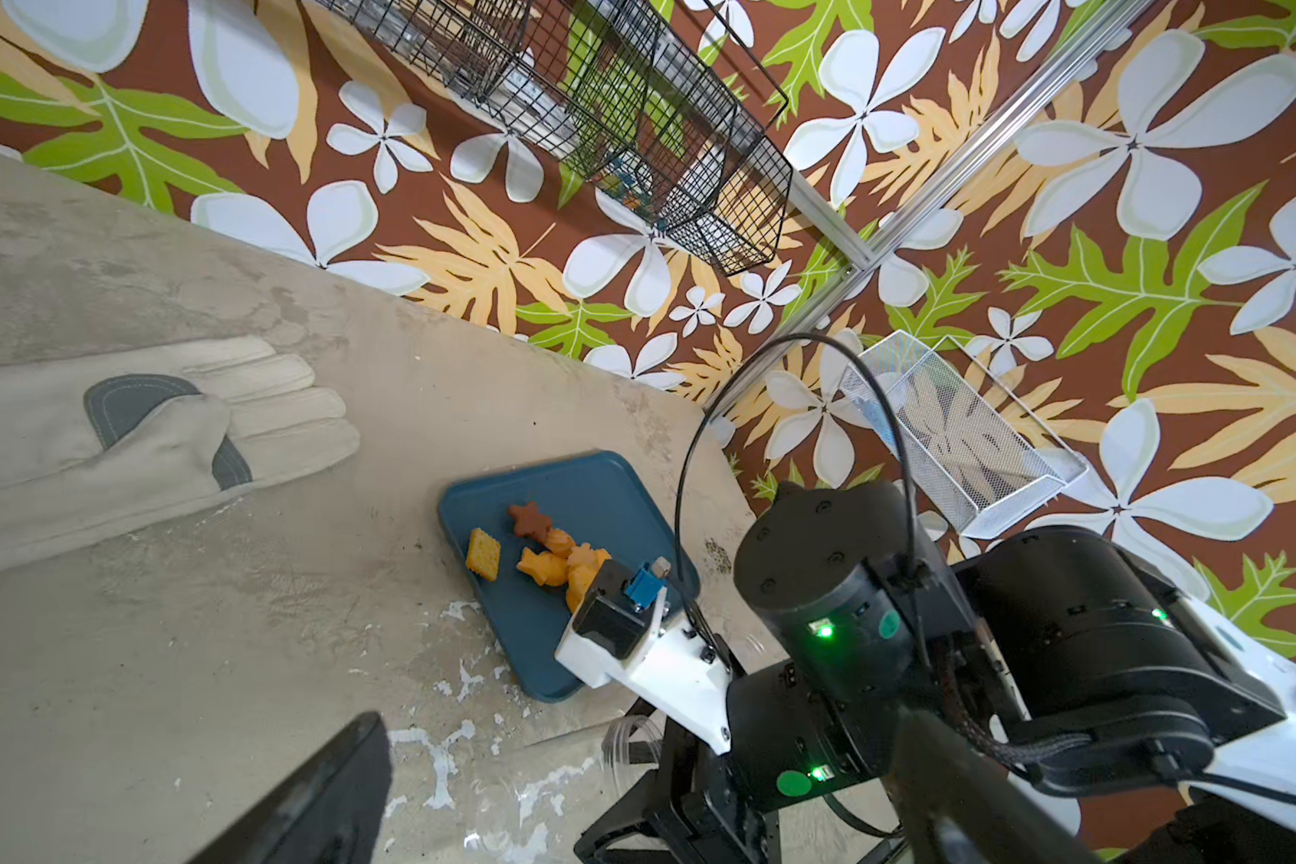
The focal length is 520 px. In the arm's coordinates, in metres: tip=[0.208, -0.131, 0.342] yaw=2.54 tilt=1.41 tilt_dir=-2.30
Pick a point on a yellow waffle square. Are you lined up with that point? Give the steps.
Yellow waffle square: at (484, 552)
Where the gripper would land if lowered straight down: below the image
Offset right in the image ≈ 0.052 m
Offset up in the image ≈ 0.277 m
Image right, in the arm's axes = (cos(yaw), sin(yaw)) = (cos(2.54), sin(2.54)) = (-0.824, 0.566)
Image up, in the arm's axes = (-sin(yaw), cos(yaw)) = (-0.566, -0.824)
Move = offset right × image right + offset up × image up = 0.052 × (-0.824, 0.566) + 0.277 × (-0.566, -0.824) = (-0.200, -0.199) m
Target = tip + move = (0.208, -0.131) + (-0.200, -0.199) = (0.008, -0.330) m
Length of the move = √((-0.200)² + (-0.199)²) = 0.282 m
Lined up (within 0.02 m)? 0.282 ≥ 0.02, so no
